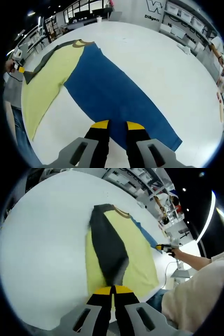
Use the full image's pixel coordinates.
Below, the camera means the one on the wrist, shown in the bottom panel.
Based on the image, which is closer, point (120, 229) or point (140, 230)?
point (120, 229)

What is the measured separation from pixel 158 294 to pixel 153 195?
8.907 ft

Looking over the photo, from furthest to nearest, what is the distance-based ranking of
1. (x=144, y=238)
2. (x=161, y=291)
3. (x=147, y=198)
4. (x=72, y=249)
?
1. (x=147, y=198)
2. (x=144, y=238)
3. (x=161, y=291)
4. (x=72, y=249)

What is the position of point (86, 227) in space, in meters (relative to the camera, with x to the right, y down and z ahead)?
(-0.081, -0.073, 0.200)

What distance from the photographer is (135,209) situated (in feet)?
1.943

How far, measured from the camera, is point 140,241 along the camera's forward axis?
365 millimetres

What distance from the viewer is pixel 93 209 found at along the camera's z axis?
9.54 inches

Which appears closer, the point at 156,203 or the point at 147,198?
the point at 156,203

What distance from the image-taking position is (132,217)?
1.384 feet

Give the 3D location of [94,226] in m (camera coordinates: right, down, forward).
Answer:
(-0.058, -0.076, 0.207)

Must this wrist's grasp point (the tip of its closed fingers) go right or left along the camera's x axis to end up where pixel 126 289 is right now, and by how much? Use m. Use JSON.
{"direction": "right", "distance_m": 0.022}

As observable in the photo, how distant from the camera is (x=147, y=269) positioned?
311 mm

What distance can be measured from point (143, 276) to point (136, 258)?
0.081 m

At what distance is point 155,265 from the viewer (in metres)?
0.387

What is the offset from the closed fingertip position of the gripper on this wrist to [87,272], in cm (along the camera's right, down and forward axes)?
(-5.5, -0.3, 3.4)

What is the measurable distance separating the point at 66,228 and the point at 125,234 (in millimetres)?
224

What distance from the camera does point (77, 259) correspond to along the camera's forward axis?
0.154 metres

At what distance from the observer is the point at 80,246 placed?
0.171 metres

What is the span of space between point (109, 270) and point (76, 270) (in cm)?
8.2

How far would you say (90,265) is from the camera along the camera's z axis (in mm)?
169

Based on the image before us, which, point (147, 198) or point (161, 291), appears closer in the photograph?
point (161, 291)

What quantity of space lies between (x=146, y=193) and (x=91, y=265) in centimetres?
332.2

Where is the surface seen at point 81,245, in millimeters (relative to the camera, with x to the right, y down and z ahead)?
(-80, -16, 173)

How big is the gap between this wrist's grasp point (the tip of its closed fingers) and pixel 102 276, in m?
0.059

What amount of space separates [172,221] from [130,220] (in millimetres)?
4604

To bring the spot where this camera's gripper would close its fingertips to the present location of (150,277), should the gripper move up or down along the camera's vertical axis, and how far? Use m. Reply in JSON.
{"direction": "down", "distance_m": 0.073}

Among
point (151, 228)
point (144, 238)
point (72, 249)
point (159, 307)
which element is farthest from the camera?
point (151, 228)
